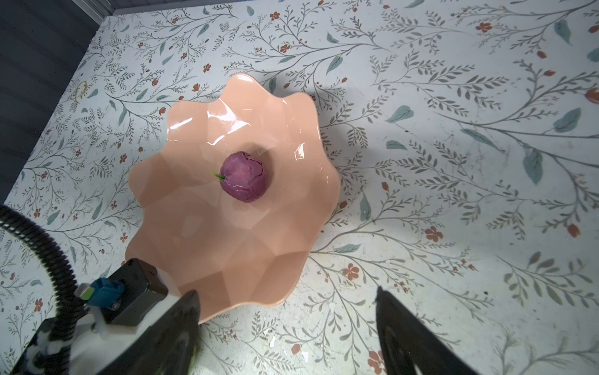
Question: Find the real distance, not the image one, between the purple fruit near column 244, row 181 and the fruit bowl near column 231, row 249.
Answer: Roughly 8.3 cm.

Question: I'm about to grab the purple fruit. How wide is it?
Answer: Roughly 5.6 cm.

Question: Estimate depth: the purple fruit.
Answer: Roughly 22.8 cm.

